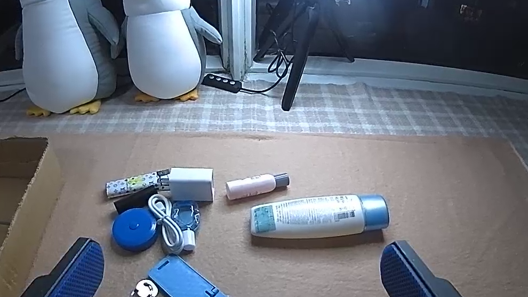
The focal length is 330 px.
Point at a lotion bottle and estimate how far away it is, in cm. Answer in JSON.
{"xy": [319, 216], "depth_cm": 31.9}
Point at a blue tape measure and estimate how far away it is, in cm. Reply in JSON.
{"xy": [133, 229], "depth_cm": 32.3}
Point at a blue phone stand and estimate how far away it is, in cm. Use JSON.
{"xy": [189, 288], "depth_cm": 28.4}
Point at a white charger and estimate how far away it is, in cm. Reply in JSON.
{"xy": [191, 184], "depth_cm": 35.0}
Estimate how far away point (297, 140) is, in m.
0.446
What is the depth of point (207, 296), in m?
0.277
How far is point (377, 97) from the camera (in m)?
0.538
